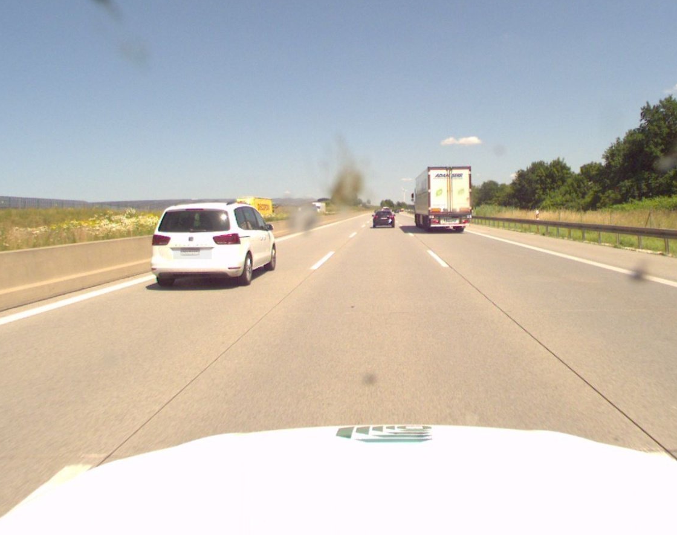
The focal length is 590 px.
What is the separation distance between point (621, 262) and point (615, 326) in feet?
29.2

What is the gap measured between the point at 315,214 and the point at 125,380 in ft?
163

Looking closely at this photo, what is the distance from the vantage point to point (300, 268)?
15189 millimetres

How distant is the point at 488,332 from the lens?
7.04m

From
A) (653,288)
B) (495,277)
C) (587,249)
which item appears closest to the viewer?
(653,288)

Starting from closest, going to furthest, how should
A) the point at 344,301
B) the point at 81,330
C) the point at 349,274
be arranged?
the point at 81,330, the point at 344,301, the point at 349,274

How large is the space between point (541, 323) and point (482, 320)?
30.2 inches

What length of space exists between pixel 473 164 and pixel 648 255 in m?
17.6

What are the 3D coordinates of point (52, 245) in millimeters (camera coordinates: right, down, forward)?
(-5437, -465, 11656)

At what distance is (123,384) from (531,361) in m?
3.78

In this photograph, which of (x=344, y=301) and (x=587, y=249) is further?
(x=587, y=249)

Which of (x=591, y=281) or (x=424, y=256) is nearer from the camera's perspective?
(x=591, y=281)

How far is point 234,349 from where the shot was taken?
665 cm

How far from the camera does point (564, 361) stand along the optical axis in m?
5.73

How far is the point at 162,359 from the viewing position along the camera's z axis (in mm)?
6244

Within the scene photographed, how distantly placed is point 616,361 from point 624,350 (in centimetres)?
46

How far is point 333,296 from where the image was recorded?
10.2 m

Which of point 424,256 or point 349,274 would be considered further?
point 424,256

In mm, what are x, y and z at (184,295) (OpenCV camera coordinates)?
(-2697, 465, 10777)

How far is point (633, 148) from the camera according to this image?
223ft

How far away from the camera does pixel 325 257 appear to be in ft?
61.1

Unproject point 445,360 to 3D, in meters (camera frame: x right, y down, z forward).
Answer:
(1.06, 0.88, 5.78)

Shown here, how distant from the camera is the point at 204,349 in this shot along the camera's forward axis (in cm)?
660
